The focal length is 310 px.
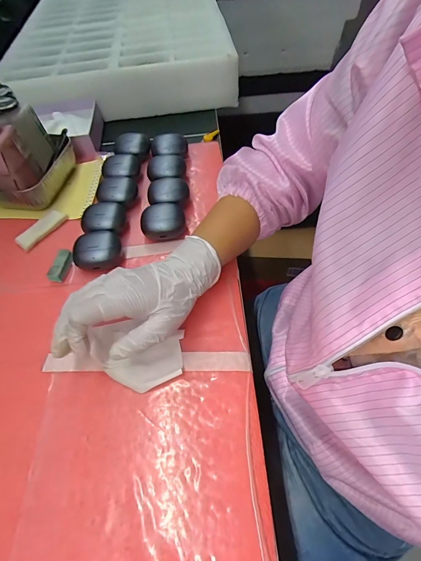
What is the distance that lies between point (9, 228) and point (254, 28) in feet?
3.487

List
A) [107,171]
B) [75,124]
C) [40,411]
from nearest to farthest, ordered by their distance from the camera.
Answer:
[40,411] → [107,171] → [75,124]

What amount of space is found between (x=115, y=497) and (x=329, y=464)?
0.194 metres

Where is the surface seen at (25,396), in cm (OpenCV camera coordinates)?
(-18.2, 11.4, 30.6)

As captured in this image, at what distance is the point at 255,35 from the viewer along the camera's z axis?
1052 mm

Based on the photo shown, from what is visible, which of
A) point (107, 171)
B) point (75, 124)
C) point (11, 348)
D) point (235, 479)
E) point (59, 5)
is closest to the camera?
point (235, 479)

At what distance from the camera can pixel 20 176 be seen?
407 millimetres

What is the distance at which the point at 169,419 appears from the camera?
28.3 centimetres

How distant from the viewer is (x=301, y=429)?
1.012ft

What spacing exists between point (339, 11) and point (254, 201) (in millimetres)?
1214

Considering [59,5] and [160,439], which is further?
[59,5]

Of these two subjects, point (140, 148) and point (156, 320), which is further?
point (140, 148)

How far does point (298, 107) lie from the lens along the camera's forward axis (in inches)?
12.73

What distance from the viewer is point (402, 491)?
0.179 m

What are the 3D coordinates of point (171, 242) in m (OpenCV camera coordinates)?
(-0.050, -0.049, 0.399)

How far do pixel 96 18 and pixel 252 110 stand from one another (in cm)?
81.5

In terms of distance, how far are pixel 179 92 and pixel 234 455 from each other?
581mm

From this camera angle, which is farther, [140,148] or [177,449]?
[140,148]

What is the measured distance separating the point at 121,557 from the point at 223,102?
65.3cm

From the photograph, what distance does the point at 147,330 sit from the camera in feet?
0.877

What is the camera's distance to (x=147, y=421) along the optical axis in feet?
0.929

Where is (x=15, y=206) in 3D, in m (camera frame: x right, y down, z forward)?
(-0.279, -0.106, 0.445)

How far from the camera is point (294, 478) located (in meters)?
0.379
